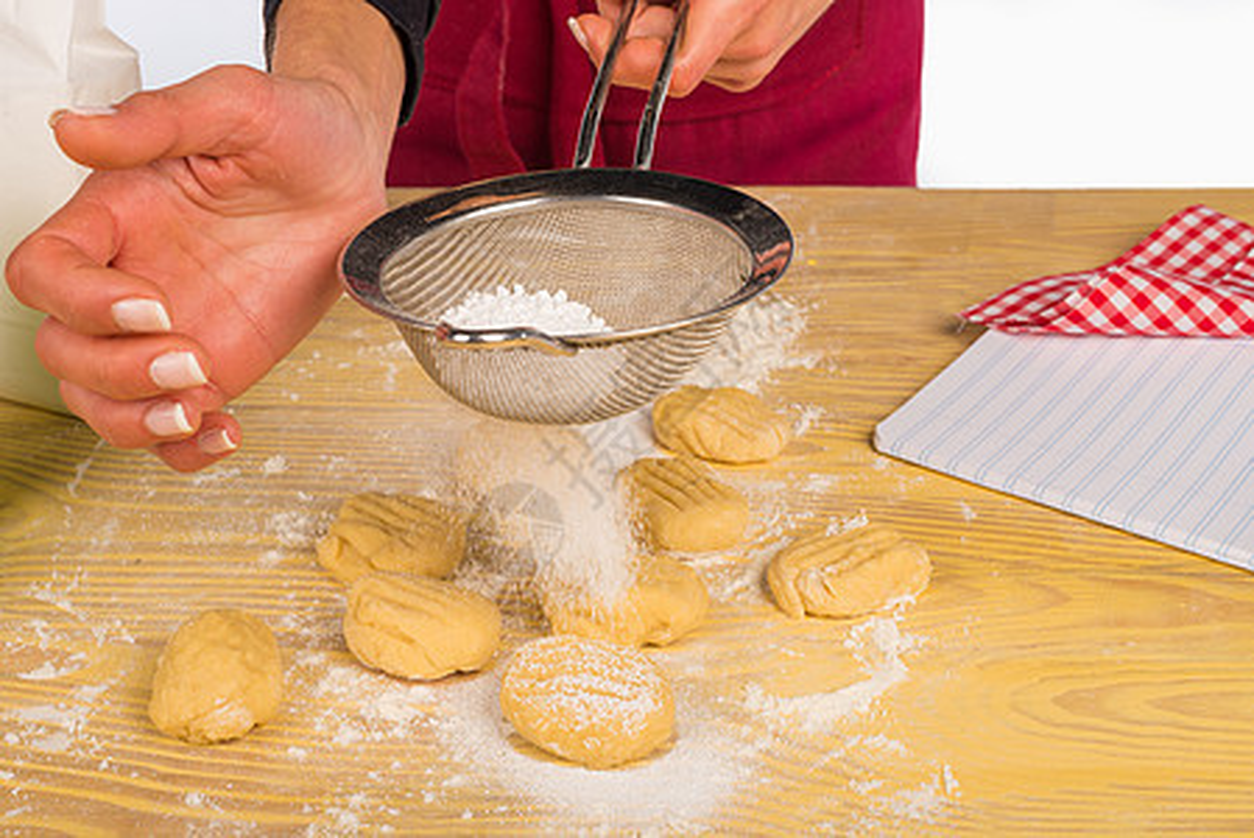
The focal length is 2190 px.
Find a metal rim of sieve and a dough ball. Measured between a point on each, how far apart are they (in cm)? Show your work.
Metal rim of sieve: pixel (548, 191), depth: about 74.9 cm
Dough ball: pixel (587, 699), depth: about 63.7 cm
Gap in the image plane: about 16.0 cm
Depth gap = 74.9 - 63.7 = 11.2 cm
Straight-line distance = sqrt(gap in the image plane^2 + depth gap^2) = sqrt(16.0^2 + 11.2^2) = 19.5 cm
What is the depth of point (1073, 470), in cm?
75.0
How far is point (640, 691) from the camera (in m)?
0.640
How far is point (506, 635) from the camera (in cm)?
69.3
